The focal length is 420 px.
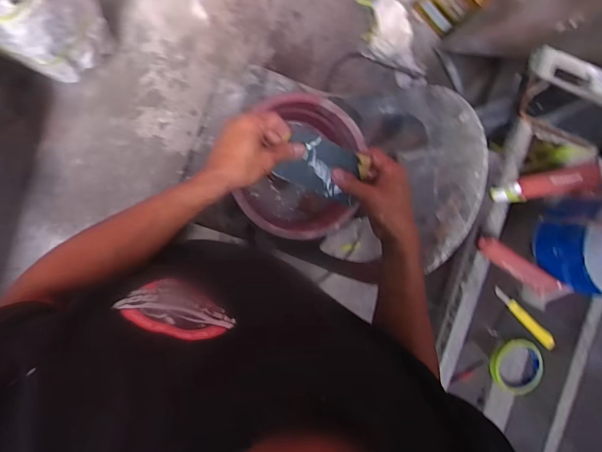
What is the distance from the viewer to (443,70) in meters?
1.539

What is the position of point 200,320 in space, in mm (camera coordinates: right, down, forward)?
(-69, 66, 290)

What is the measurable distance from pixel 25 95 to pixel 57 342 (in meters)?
1.365

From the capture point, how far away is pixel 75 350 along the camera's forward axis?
0.766 ft

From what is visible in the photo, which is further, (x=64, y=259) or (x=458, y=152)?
(x=458, y=152)

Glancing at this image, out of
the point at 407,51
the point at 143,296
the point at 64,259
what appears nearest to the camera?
the point at 143,296

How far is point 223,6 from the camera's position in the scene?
4.578ft

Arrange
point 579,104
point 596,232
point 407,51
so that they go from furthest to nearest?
point 407,51 → point 579,104 → point 596,232

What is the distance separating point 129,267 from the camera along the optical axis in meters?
0.423

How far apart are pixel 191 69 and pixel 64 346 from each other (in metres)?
1.355

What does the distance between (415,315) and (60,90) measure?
1.315m

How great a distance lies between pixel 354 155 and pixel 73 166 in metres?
1.192

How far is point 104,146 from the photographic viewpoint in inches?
54.82

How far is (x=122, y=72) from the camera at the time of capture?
1.359 meters

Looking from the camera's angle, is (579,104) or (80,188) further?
(80,188)

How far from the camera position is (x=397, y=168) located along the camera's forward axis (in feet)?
1.711

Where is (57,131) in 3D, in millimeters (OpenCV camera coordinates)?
(-786, -306, 1354)

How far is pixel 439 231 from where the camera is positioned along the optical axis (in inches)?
29.02

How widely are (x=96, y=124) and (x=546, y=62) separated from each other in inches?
50.16

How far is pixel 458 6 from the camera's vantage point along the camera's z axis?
1364 millimetres

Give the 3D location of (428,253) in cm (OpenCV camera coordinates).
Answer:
(22.4, 4.9, 74.0)

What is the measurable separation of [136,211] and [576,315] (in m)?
0.760

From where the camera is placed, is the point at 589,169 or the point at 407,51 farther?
the point at 407,51
